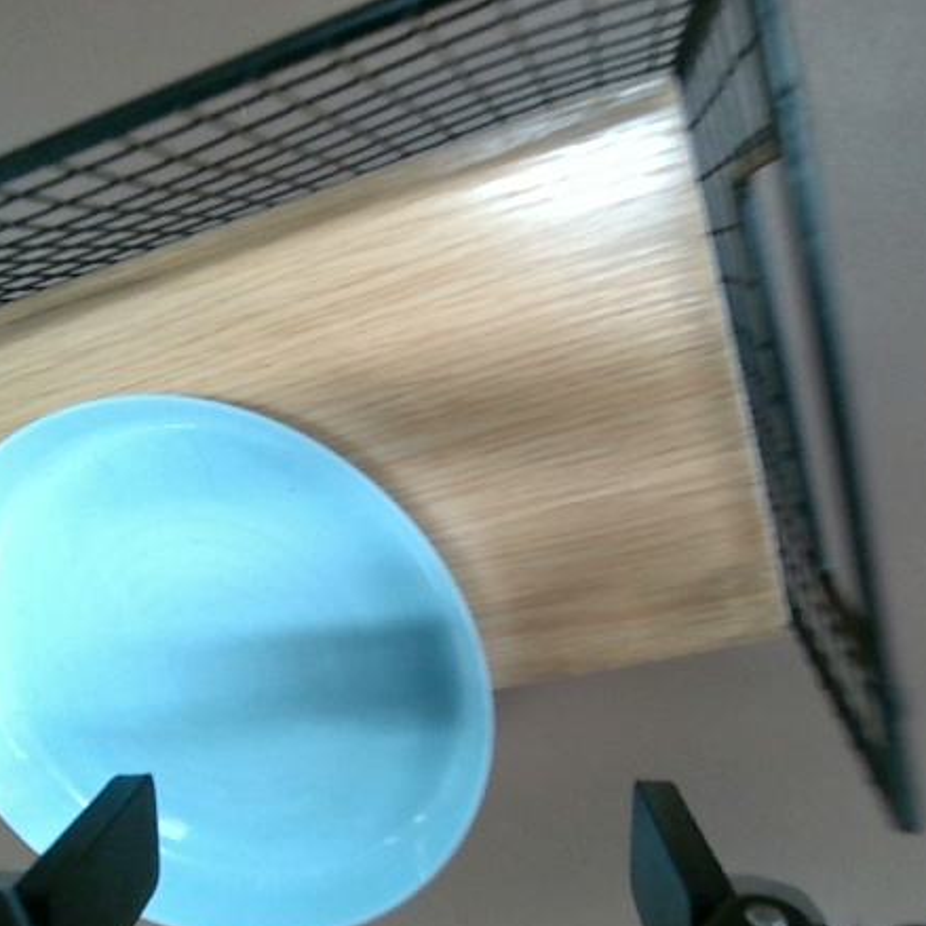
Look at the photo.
**Question:** Does the robot need to move its hand up or down, as its camera sees things, to point at the light blue plate near x=171, y=595? Tell me briefly.
**Answer:** Up in the wrist-cam view.

**Question:** Left or right of the claw is the light blue plate near x=171, y=595? Tell me briefly.
**Answer:** Pretty sure it's left.

**Question:** Teleop check — nudging the hand 0.13 m forward, would it still be short of the light blue plate near x=171, y=595? Reply YES or NO.
**Answer:** NO

